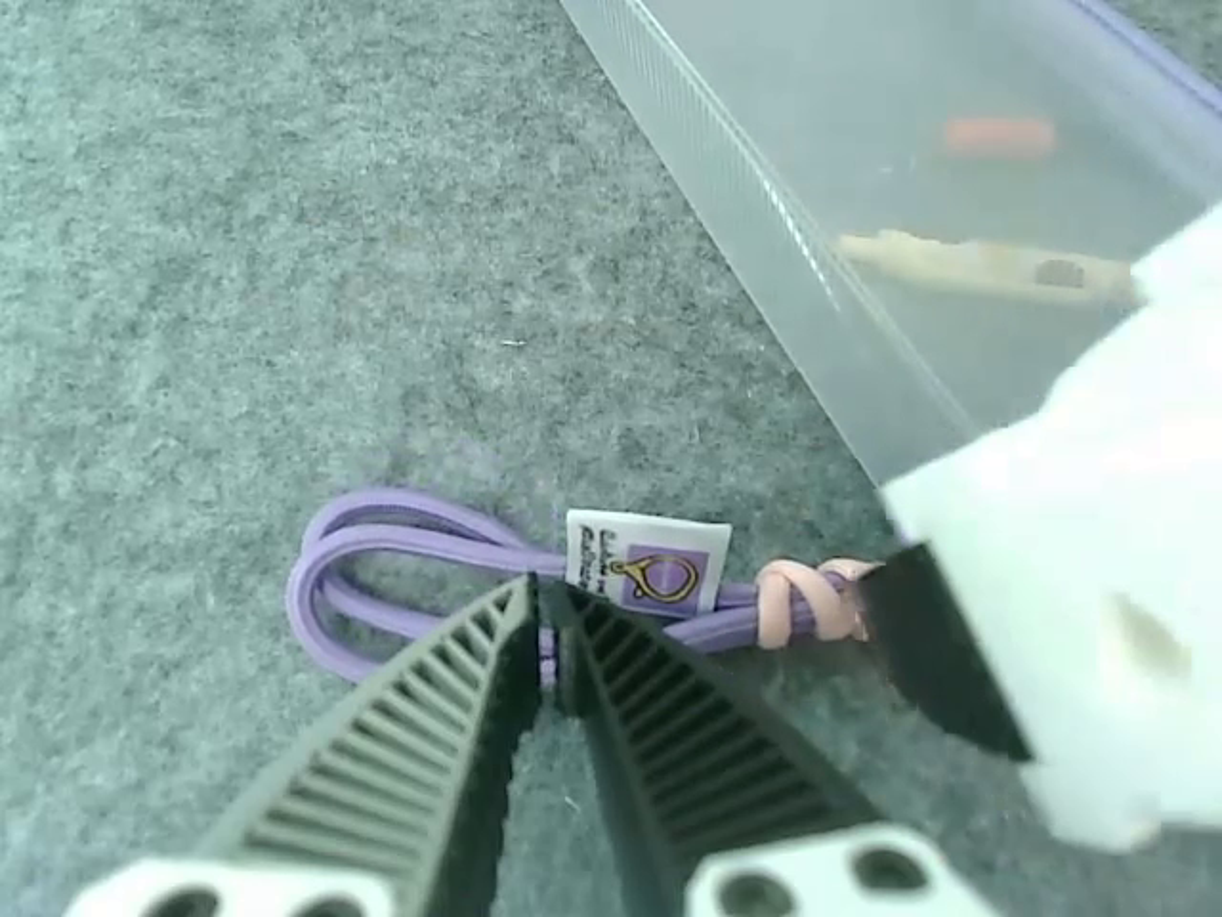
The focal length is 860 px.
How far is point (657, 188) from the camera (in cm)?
21.4
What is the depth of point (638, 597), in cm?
15.5
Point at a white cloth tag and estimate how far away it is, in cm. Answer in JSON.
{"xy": [659, 564], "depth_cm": 15.1}
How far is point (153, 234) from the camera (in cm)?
19.7
